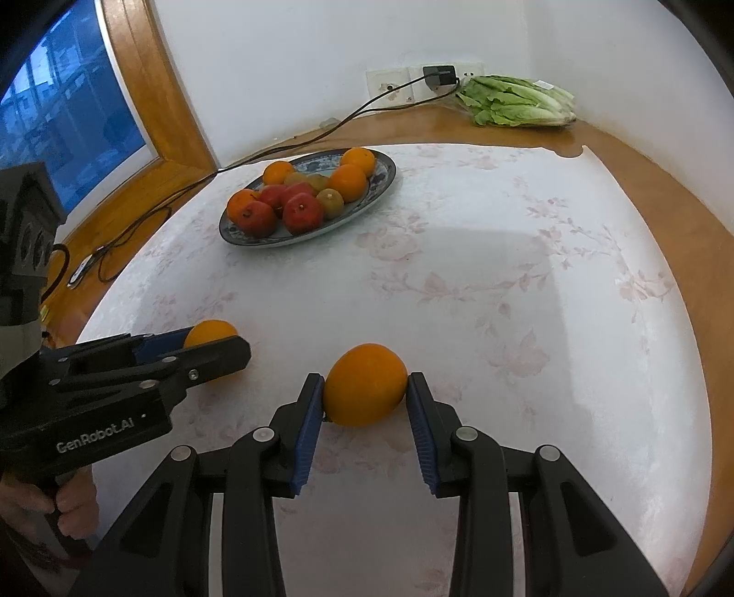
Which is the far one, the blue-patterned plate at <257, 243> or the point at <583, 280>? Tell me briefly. the blue-patterned plate at <257, 243>
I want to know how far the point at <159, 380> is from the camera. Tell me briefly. That's 8.8 cm.
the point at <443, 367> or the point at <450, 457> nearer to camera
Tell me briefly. That's the point at <450, 457>.
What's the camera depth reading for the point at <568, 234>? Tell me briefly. Somewhere near 16.3 cm.
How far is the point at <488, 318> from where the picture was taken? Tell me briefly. 14.3 cm, roughly.
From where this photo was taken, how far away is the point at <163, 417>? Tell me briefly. About 7.4 cm from the camera.
